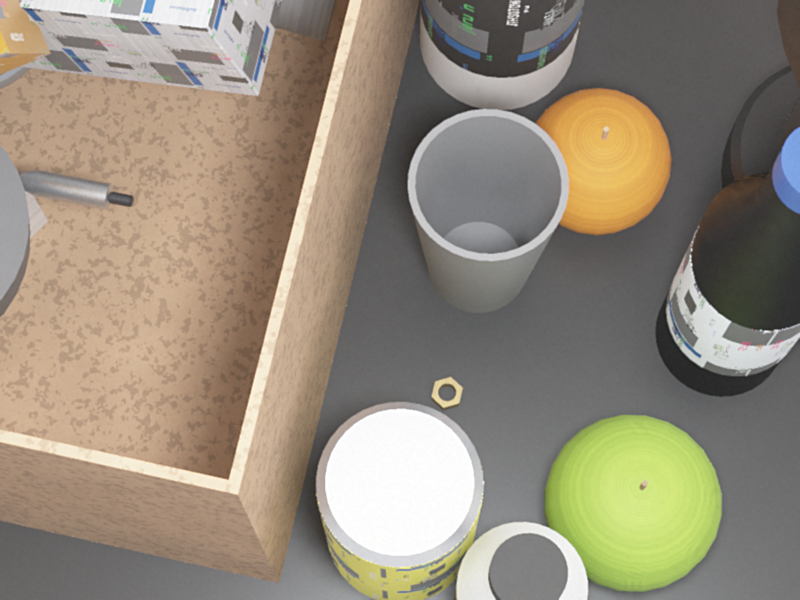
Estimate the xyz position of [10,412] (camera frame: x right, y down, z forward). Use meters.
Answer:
(-0.179, 0.052, 0.874)

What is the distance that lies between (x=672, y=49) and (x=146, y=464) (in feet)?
1.308

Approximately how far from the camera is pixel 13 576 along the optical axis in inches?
33.69

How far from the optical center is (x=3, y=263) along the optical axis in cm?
81.7

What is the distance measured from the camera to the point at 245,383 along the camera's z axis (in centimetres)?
87.7

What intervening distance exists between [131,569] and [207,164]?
7.70 inches

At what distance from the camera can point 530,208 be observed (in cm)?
85.2

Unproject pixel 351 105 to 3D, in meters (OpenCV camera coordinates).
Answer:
(-0.019, -0.075, 0.735)

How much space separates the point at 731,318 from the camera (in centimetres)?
76.5

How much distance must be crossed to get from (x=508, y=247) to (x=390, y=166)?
0.230 feet

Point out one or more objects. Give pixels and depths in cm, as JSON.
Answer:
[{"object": "cup", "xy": [485, 204], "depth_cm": 87.9}, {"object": "can", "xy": [399, 500], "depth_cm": 74.2}]

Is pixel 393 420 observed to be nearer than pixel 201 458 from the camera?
Yes

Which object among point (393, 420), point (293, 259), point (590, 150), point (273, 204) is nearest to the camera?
point (293, 259)

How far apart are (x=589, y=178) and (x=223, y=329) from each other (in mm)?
184

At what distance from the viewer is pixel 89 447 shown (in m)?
0.869

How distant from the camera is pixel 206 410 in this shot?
0.874m

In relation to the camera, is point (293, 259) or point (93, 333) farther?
point (93, 333)

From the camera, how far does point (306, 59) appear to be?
92.3 centimetres
